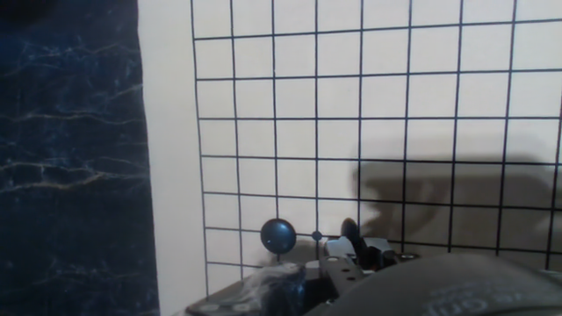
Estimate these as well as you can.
Point (246, 276) is at a depth of 248 mm.
Measured from the camera, point (190, 131) is 240 mm away.
Between point (443, 147) and point (221, 276), the nearer to the camera turns out to be point (443, 147).
In camera coordinates, point (507, 162) has a depth of 201 mm.
The straight-line distance between point (190, 131) and point (393, 41) is 126 mm.
The 3D distance between point (443, 147) and point (221, 276) comes to 153 mm.
By my estimate, point (393, 41) is 204 mm from the camera.
